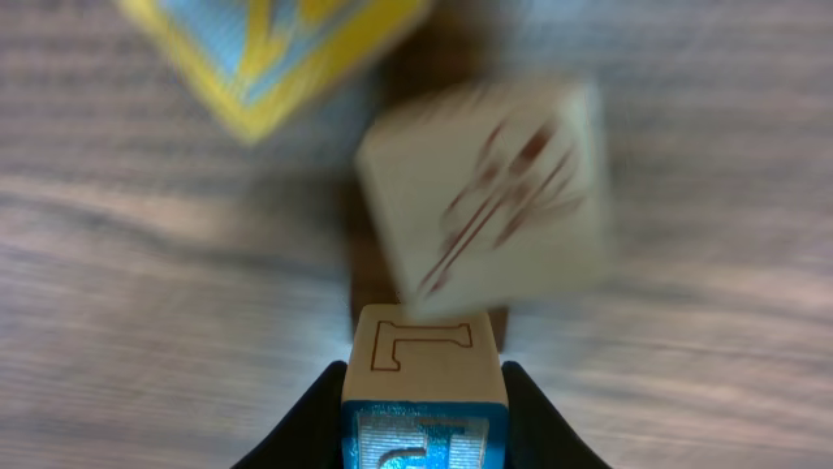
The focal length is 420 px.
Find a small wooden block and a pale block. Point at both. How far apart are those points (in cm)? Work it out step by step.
Small wooden block: pixel (423, 396), depth ≈ 7.1 cm
Pale block: pixel (484, 181), depth ≈ 5.7 cm
Offset across the image ≈ 3.5 cm
Depth offset = 7.1 - 5.7 = 1.4 cm
Distance = √(offset across the image² + depth offset²) = √(3.5² + 1.4²) = 3.8 cm
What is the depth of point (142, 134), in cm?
8.6
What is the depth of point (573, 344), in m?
0.103
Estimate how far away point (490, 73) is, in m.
0.079
